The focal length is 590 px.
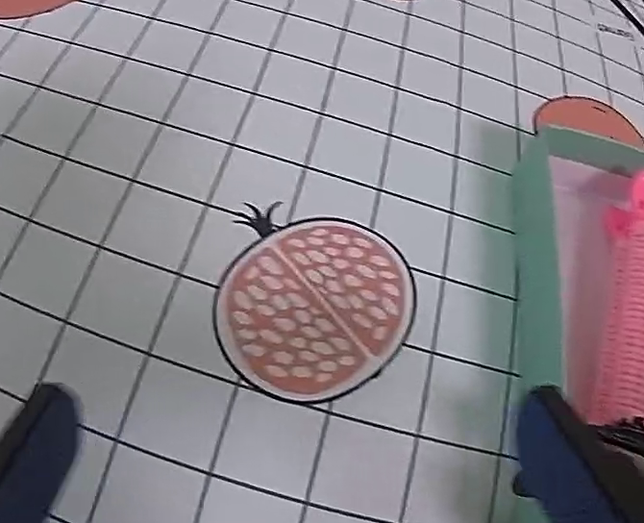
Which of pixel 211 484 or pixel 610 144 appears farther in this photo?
pixel 610 144

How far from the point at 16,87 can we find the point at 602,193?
0.832 feet

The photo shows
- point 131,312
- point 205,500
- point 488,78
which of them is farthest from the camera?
point 488,78

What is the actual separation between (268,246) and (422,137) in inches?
3.33

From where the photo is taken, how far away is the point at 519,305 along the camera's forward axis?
0.686 ft

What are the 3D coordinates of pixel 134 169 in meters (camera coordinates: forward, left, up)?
(0.207, 0.069, 0.033)

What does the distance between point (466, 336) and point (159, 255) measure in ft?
0.355

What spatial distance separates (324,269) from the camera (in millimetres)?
202

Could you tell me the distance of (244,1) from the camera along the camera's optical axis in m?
0.264

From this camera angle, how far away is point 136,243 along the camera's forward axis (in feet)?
0.634

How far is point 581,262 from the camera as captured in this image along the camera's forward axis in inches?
8.69

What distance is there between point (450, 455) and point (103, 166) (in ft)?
0.515

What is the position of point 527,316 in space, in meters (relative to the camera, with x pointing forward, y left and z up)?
(0.197, -0.072, -0.020)

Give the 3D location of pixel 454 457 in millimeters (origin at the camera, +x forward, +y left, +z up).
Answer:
(178, -42, -62)

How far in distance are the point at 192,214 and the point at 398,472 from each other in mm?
110

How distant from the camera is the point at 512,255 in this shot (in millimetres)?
219

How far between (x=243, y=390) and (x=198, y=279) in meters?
0.040

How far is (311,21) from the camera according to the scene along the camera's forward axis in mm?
264

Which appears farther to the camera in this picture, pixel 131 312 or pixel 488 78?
pixel 488 78

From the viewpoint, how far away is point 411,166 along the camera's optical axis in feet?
0.758

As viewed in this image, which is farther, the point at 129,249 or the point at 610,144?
the point at 610,144

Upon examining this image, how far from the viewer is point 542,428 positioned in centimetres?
10.1

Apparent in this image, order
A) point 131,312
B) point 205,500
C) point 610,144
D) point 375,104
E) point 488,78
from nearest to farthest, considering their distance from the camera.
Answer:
point 205,500 < point 131,312 < point 610,144 < point 375,104 < point 488,78
